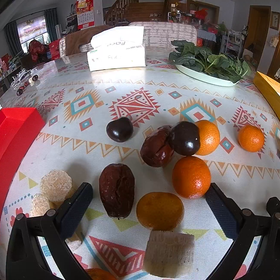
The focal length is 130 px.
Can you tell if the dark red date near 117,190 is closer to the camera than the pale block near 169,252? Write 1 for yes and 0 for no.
0

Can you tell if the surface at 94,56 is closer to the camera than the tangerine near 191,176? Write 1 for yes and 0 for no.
0

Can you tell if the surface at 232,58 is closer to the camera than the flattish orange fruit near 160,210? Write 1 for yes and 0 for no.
0

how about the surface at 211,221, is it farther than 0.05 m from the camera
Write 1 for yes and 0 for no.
1

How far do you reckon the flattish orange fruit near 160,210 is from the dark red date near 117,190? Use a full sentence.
The actual distance between the flattish orange fruit near 160,210 and the dark red date near 117,190 is close to 3.3 cm.

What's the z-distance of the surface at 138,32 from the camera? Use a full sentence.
Looking through the camera, the surface at 138,32 is about 23.5 cm away.

